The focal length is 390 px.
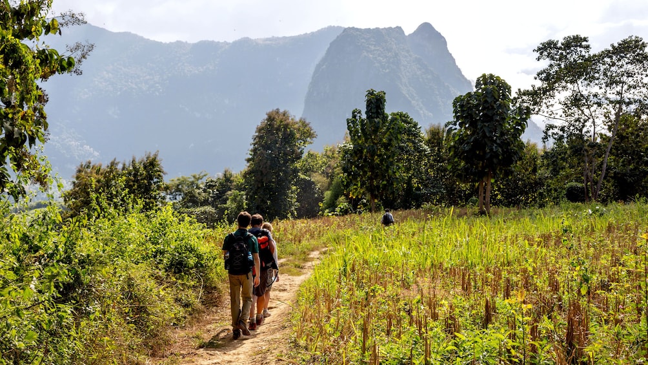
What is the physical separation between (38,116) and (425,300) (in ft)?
20.5

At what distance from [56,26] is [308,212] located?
55663 millimetres

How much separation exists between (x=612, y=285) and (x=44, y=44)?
290 inches

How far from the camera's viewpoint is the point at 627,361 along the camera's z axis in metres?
3.20

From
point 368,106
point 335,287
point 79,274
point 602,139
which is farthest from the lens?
point 602,139

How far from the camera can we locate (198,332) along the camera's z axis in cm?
714

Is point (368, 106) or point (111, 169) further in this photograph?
point (111, 169)

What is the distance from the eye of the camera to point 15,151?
4.40 m

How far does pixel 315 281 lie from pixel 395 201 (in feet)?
104

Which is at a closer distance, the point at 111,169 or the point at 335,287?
the point at 335,287

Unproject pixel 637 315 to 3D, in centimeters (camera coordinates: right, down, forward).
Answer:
(299, 126, 368)

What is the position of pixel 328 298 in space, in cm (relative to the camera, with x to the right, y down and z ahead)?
(8, 181, 605)

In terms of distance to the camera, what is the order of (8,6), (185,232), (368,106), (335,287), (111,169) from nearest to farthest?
(8,6), (335,287), (185,232), (368,106), (111,169)

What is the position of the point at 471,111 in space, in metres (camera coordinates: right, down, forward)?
(7.27, -3.50, 19.09)

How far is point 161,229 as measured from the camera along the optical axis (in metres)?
9.07

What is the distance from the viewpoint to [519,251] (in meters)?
7.07

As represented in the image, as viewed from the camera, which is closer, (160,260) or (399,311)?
(399,311)

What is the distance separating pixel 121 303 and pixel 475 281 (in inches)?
217

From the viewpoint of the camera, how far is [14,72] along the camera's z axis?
423 centimetres

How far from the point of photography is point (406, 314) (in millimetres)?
5070

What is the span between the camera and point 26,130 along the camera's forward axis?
4.43m

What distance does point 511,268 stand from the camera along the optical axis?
6070 mm

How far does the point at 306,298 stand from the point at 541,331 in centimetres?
403
